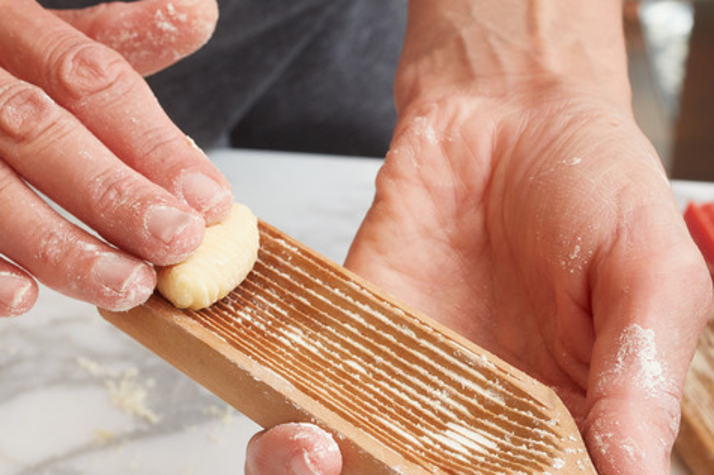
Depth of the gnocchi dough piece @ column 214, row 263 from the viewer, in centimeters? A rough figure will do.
40 cm.
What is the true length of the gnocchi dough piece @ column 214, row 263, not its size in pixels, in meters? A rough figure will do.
0.03 m.
